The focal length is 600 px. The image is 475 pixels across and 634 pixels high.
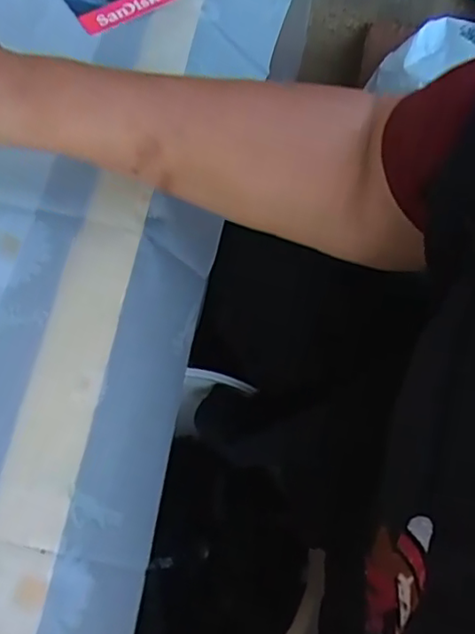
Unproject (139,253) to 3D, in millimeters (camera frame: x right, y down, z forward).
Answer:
(-59, -39, 360)

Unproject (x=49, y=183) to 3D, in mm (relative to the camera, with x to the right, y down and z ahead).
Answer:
(-116, -83, 365)

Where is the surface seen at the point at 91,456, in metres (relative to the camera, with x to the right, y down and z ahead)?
(-0.076, 0.072, 0.320)

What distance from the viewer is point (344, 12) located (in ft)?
2.023

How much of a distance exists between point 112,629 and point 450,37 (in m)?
0.495

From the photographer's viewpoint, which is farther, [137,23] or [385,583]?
[137,23]

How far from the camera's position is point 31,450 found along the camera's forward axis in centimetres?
31.6

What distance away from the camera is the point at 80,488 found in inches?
12.38

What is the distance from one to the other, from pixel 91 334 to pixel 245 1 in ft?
0.982

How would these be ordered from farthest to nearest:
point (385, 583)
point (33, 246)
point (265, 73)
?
1. point (265, 73)
2. point (33, 246)
3. point (385, 583)

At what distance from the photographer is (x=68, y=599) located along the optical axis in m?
0.299

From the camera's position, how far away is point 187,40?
42.9 centimetres

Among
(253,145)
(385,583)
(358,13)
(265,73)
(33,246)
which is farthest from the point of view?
(358,13)

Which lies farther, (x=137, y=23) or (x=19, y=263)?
(x=137, y=23)

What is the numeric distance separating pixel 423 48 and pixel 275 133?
265 mm

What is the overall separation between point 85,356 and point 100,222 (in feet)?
0.273

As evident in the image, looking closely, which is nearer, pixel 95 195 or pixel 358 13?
pixel 95 195

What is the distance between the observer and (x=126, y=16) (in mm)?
416

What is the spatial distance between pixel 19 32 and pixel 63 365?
0.848ft

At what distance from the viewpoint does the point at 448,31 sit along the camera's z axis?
19.68 inches

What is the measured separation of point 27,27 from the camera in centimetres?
42.3

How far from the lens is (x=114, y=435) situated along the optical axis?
33.1 centimetres

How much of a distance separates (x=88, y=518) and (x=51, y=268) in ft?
0.456
